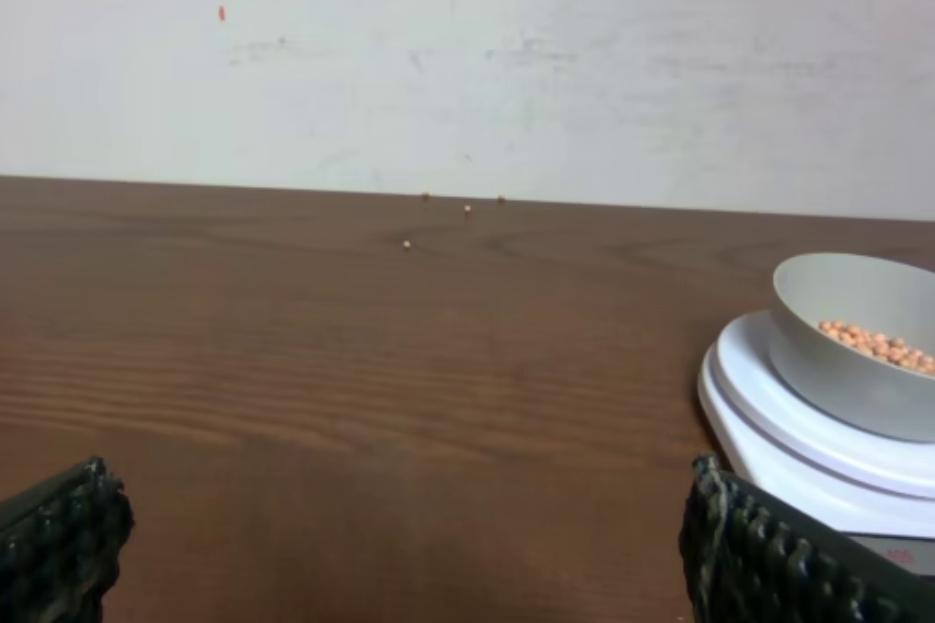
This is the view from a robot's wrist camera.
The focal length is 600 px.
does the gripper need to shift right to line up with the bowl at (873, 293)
Yes
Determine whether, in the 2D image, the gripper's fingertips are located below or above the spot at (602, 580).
Above
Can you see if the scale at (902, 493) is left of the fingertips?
No
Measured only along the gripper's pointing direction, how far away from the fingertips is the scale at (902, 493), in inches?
~5.2 in
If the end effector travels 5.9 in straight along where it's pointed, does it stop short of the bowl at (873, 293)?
Yes
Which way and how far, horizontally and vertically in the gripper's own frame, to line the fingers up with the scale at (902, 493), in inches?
8.9 in right, then 5.1 in down
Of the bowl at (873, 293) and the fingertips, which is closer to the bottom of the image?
The fingertips
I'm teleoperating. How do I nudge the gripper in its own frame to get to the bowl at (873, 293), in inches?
10.5 in right, then 3.0 in down, then 9.3 in forward
